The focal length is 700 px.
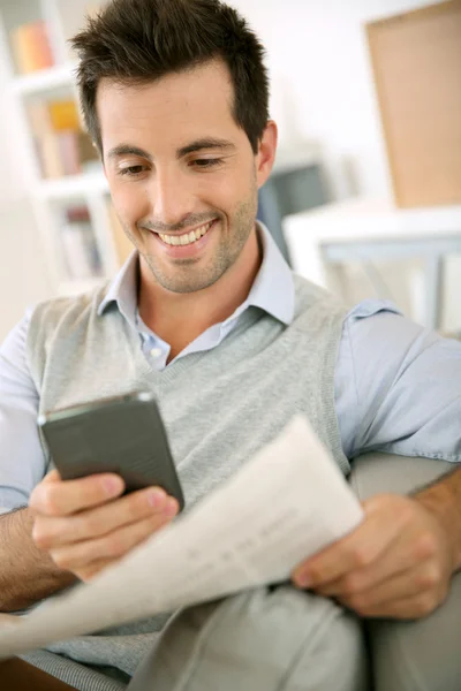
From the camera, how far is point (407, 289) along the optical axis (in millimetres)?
2500

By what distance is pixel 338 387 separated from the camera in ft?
2.99

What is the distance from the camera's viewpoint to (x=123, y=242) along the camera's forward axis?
2.70 meters

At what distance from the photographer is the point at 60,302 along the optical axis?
3.85ft

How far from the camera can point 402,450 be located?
834 mm

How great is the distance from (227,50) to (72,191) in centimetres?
197

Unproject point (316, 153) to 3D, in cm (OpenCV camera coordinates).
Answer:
(31, -69, 251)

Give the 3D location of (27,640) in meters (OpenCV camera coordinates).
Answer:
(-0.16, 0.24, 0.56)

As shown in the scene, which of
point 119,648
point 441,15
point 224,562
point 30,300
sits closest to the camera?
point 224,562

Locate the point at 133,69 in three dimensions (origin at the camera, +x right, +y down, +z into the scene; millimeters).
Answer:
(-136, -385, 971)

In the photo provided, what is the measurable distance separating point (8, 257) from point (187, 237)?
2205 millimetres

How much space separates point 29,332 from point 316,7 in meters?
1.79

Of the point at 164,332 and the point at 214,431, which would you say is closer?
the point at 214,431

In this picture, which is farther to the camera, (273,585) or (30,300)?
(30,300)

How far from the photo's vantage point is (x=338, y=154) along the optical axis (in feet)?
8.16

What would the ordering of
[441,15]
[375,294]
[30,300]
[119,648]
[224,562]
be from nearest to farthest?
[224,562], [119,648], [441,15], [375,294], [30,300]

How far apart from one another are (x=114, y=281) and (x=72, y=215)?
2.05 m

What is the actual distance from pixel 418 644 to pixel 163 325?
0.64m

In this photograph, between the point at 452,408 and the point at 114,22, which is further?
the point at 114,22

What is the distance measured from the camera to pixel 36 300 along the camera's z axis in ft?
10.4

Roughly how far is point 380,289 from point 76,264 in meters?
1.46

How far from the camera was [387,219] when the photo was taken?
1.53m

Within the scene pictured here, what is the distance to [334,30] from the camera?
233 centimetres
